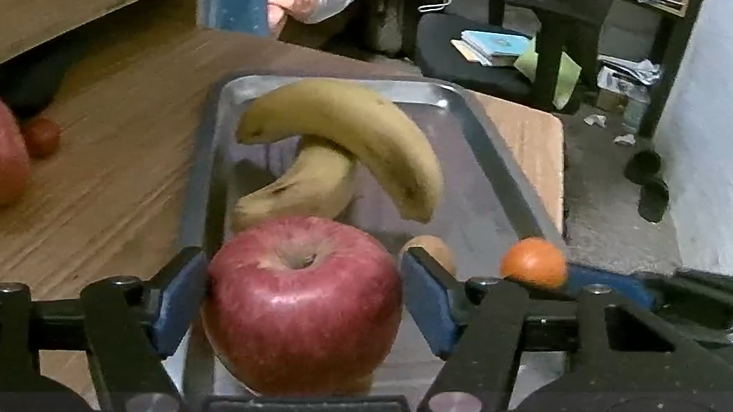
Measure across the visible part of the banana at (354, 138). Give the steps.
Physical size ~ 11.1 cm
Endpoints: (262, 95), (442, 179)
Size in the image = sqrt((442 - 262)**2 + (179 - 95)**2) = 199 px
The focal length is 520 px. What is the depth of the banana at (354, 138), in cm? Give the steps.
Distance = focal length * physical size / size in the image = 520 * 11.1 / 199 = 29.0 cm
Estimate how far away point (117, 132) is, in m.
0.338
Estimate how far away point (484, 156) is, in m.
0.333
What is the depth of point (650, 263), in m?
1.276
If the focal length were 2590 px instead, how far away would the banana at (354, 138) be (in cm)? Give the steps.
Distance = focal length * physical size / size in the image = 2590 * 11.1 / 199 = 144.5 cm
